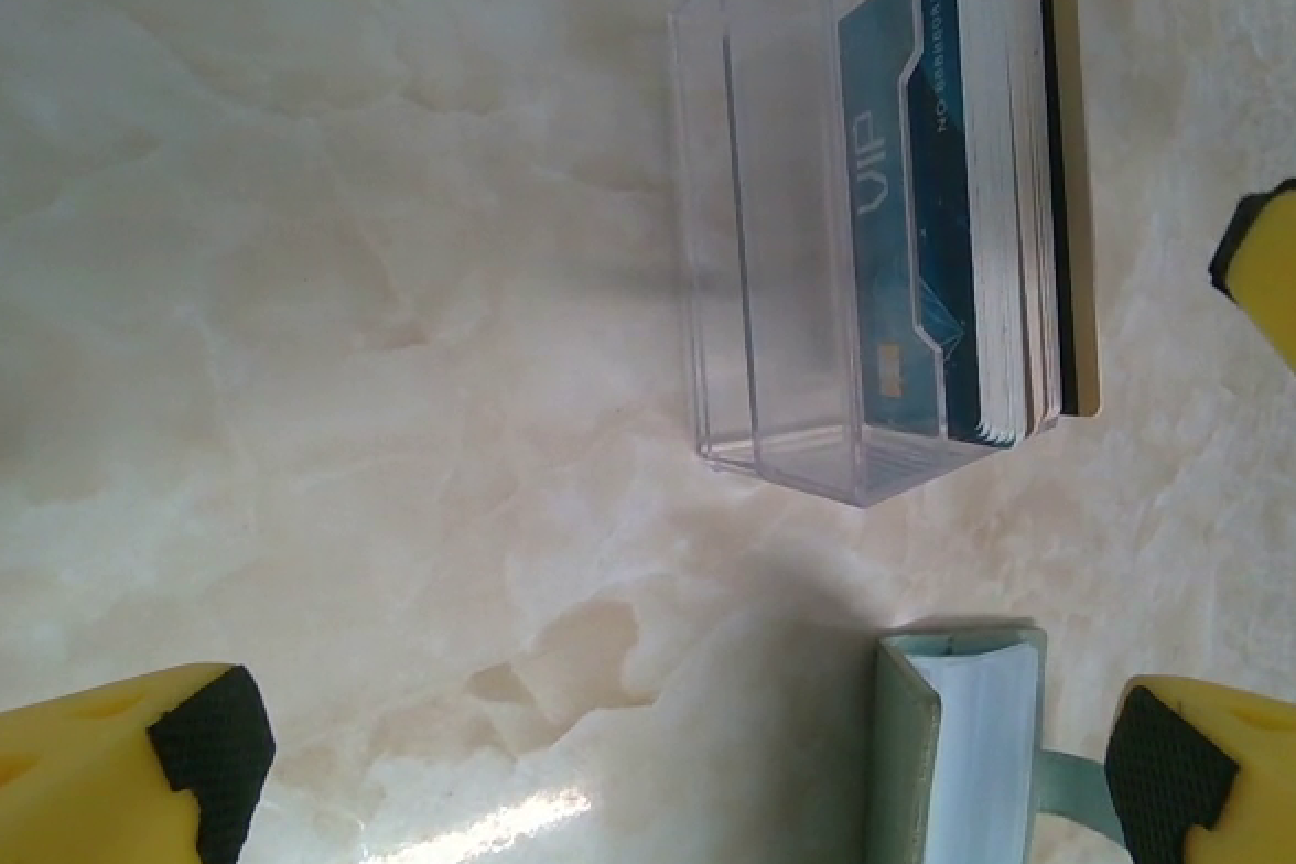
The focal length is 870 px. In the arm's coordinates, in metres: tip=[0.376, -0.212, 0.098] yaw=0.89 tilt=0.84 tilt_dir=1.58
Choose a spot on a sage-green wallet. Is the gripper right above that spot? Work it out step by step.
Sage-green wallet: pixel (957, 776)
Spot straight below the gripper: (386, 597)
Gap right in the image ~ 0.162 m
Gap up in the image ~ -0.068 m
Image right, in the arm's axes = (cos(yaw), sin(yaw)) = (cos(0.89), sin(0.89)) = (0.629, 0.777)
Image up, in the arm's axes = (-sin(yaw), cos(yaw)) = (-0.777, 0.629)
Move = gap right * image right + gap up * image up = 0.162 * (0.629, 0.777) + (-0.068) * (-0.777, 0.629) = (0.155, 0.083) m
New position = tip + move = (0.376, -0.212) + (0.155, 0.083) = (0.531, -0.129) m
Length of the move = sqrt(0.155**2 + 0.083**2) = 0.176 m
Lined up (within 0.02 m)? 0.176 >= 0.02, so no
